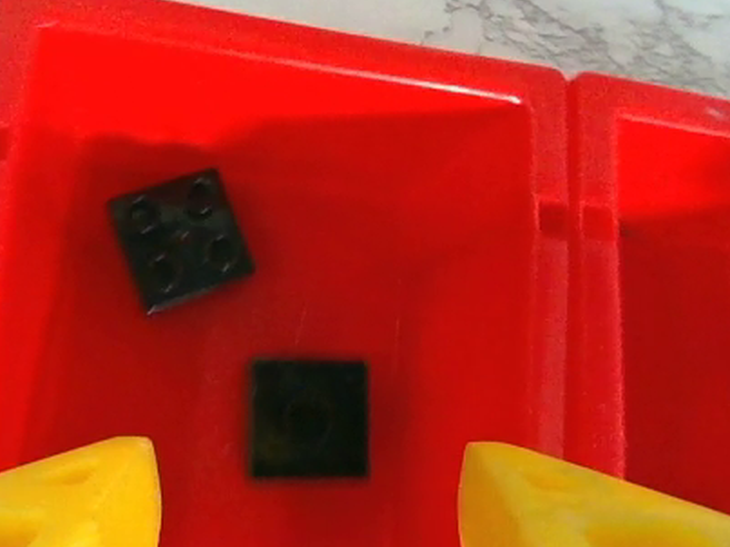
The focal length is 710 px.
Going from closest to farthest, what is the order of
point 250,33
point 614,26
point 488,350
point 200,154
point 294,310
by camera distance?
1. point 250,33
2. point 488,350
3. point 200,154
4. point 294,310
5. point 614,26

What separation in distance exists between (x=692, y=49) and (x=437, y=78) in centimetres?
16.7

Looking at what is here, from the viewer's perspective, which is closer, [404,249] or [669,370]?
[404,249]

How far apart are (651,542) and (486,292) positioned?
99 millimetres

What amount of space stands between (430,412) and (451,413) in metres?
0.01

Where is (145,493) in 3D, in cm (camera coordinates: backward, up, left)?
(-8.7, -2.8, 2.7)

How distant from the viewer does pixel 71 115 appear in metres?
0.16

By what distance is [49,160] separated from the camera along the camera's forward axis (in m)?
0.15

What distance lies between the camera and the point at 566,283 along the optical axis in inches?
5.90

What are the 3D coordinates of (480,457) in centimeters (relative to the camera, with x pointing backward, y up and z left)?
(-8.8, -2.2, -1.4)

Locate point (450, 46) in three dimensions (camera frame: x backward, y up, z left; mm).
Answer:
(-242, 77, -29)

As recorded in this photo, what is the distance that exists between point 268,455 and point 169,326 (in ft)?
0.15

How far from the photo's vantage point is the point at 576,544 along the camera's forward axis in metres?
0.07

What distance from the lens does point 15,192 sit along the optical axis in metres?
0.12

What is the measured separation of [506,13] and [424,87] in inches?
4.68

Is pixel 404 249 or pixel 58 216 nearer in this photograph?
pixel 58 216

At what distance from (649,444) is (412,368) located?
0.293ft

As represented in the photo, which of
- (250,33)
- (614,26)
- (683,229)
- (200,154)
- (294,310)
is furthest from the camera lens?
(614,26)

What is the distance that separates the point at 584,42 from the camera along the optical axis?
25.8 centimetres

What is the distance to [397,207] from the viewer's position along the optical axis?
0.21 metres

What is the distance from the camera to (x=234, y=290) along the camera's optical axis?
0.670ft

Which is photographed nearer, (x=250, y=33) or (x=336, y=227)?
(x=250, y=33)

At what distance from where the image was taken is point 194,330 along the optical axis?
200mm
